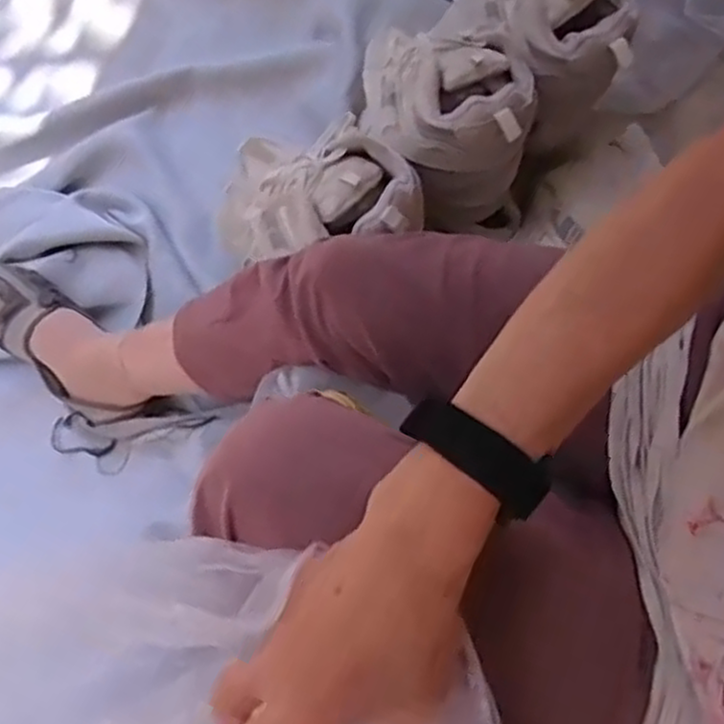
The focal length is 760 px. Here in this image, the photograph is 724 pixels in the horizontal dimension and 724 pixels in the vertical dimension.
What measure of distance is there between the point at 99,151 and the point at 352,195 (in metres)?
0.463

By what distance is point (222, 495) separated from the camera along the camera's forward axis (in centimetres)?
40.5

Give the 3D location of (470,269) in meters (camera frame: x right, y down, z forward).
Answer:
(0.075, -0.064, 0.515)

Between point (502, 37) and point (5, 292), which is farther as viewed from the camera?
point (5, 292)

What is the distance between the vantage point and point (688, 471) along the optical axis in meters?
0.431

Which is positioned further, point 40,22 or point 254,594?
point 40,22

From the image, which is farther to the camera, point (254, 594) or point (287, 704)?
point (254, 594)

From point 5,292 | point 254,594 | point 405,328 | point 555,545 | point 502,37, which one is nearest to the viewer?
point 254,594

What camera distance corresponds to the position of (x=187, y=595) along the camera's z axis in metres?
0.369

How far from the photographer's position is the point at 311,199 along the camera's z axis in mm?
658

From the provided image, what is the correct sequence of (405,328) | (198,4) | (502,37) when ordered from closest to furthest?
(405,328) → (502,37) → (198,4)

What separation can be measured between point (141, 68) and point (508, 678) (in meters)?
0.935

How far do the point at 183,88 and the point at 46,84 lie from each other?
234 millimetres

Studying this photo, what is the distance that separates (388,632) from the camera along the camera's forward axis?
1.008ft

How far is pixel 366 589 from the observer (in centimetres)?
30.7

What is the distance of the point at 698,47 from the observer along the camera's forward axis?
98.9cm

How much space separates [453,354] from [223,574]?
0.689 ft

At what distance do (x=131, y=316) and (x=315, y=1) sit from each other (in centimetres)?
51.1

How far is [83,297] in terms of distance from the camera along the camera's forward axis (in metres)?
0.887

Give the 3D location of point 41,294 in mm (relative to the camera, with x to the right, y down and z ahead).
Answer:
(-335, -74, 829)

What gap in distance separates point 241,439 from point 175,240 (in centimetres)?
55.2

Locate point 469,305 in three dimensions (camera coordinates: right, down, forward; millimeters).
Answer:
(73, -39, 505)

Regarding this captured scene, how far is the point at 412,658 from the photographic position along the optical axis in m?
0.314
